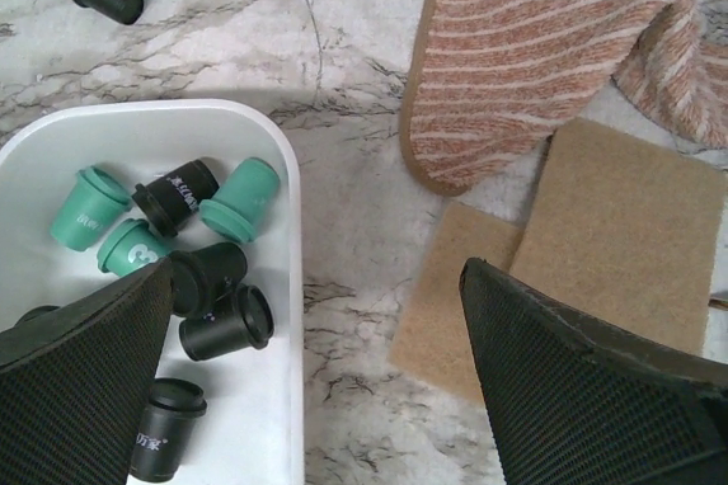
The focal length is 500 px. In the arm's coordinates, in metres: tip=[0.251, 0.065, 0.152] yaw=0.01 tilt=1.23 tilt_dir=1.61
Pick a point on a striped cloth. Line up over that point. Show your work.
Striped cloth: at (534, 15)
Spot straight below the gripper: (333, 333)
Gap right in the image ≈ 0.120 m
Gap up in the image ≈ 0.174 m
Image right, in the arm's axes = (cos(yaw), sin(yaw)) = (cos(0.01), sin(0.01)) = (1.000, 0.010)
Image up, in the arm's axes = (-sin(yaw), cos(yaw)) = (-0.010, 1.000)
Move = gap right · image right + gap up · image up = 0.120 · (1.000, 0.010) + 0.174 · (-0.010, 1.000) = (0.118, 0.175) m
Target = tip + move = (0.251, 0.065) + (0.118, 0.175) = (0.369, 0.240) m
Distance to move = √(0.118² + 0.175²) = 0.211 m
Lined up to begin with (within 0.02 m)? 0.211 ≥ 0.02, so no
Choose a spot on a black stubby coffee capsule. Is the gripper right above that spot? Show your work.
Black stubby coffee capsule: at (170, 198)
Spot straight below the gripper: (333, 333)
Gap right in the image ≈ -0.088 m
Gap up in the image ≈ 0.070 m
Image right, in the arm's axes = (cos(yaw), sin(yaw)) = (cos(0.01), sin(0.01)) = (1.000, 0.010)
Image up, in the arm's axes = (-sin(yaw), cos(yaw)) = (-0.010, 1.000)
Move = gap right · image right + gap up · image up = -0.088 · (1.000, 0.010) + 0.070 · (-0.010, 1.000) = (-0.089, 0.069) m
Target = tip + move = (0.251, 0.065) + (-0.089, 0.069) = (0.162, 0.134) m
Distance to move = √((-0.089)² + 0.069²) = 0.113 m
Lined up (within 0.02 m)? 0.113 ≥ 0.02, so no
